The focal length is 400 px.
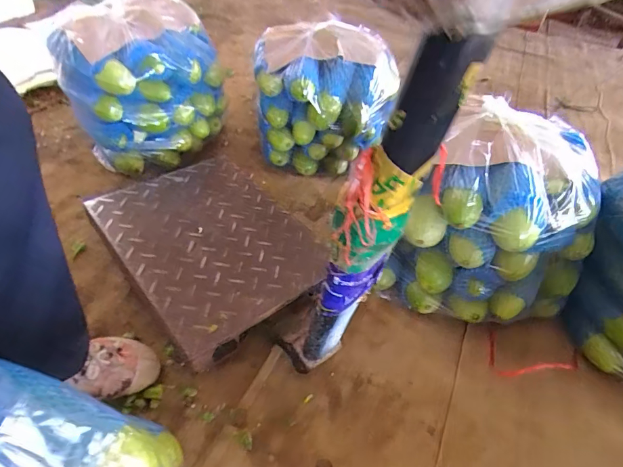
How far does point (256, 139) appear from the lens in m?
1.05

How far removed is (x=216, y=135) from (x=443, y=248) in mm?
638

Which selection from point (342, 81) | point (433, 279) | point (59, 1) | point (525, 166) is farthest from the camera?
point (59, 1)

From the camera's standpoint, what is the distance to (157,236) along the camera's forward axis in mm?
670

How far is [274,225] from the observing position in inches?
28.42

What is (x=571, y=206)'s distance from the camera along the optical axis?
0.55 m

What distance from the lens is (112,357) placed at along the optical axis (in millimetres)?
562

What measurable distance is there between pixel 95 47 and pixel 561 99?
1446 mm

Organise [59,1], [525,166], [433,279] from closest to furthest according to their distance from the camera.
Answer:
1. [525,166]
2. [433,279]
3. [59,1]

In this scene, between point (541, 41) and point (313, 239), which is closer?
point (313, 239)

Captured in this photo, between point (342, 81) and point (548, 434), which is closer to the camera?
point (548, 434)

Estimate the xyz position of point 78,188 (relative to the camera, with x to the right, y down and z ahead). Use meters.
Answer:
(-0.489, -0.095, 0.843)

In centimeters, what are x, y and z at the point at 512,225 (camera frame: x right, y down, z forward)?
(26.8, -1.0, 53.3)

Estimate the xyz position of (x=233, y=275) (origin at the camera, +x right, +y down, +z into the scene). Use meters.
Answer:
(-0.121, 0.066, 0.625)

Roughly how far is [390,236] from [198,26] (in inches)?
28.73

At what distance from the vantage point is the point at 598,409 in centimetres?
60.4

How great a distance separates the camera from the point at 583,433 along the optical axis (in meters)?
0.58

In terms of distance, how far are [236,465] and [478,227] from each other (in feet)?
1.47

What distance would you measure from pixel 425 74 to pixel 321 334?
1.069ft

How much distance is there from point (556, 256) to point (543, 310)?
0.397 feet

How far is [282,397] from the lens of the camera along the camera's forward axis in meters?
0.57

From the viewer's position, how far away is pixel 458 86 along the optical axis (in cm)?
24.6

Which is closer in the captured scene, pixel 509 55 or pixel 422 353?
pixel 422 353
